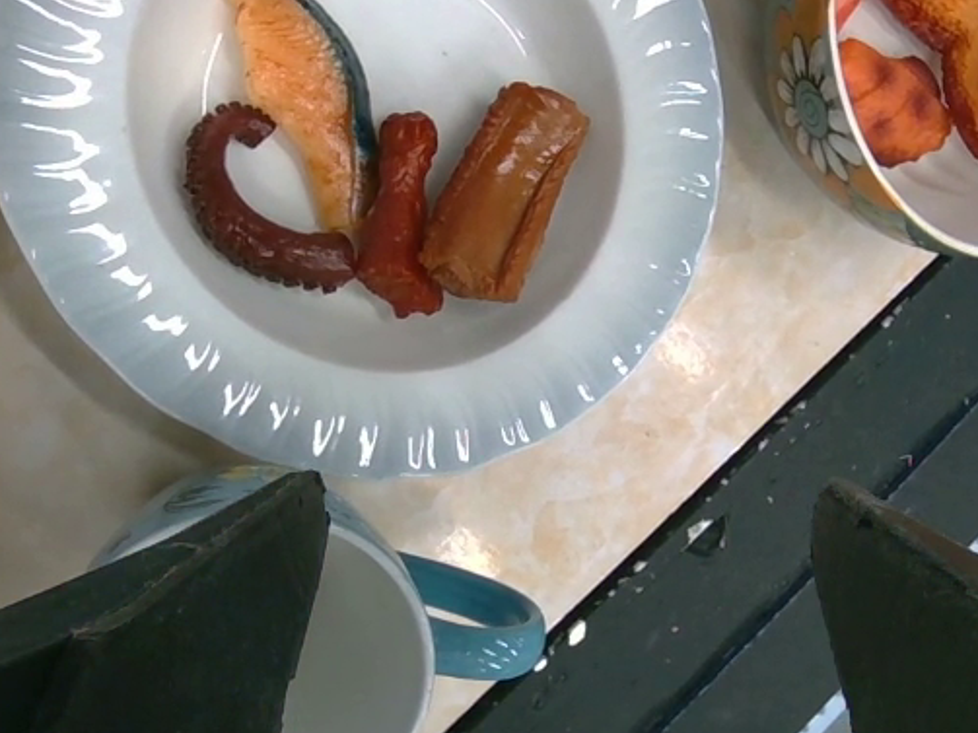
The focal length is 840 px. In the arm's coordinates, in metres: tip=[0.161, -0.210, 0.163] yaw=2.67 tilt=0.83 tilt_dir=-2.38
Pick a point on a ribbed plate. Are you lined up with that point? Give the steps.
Ribbed plate: at (53, 140)
Spot straight below the gripper: (431, 419)
Error right in the picture ≈ -0.098 m
Error up in the picture ≈ 0.078 m
Picture right, in the arm's axes = (cos(yaw), sin(yaw)) = (cos(2.67), sin(2.67)) = (-0.891, 0.454)
Picture up, in the arm's axes = (-sin(yaw), cos(yaw)) = (-0.454, -0.891)
Move = error right × picture right + error up × picture up = -0.098 × (-0.891, 0.454) + 0.078 × (-0.454, -0.891) = (0.052, -0.114) m
New position = tip + move = (0.161, -0.210) + (0.052, -0.114) = (0.213, -0.324) m
Distance to move = √(0.052² + (-0.114)²) = 0.125 m
Lined up (within 0.02 m)? 0.125 ≥ 0.02, so no
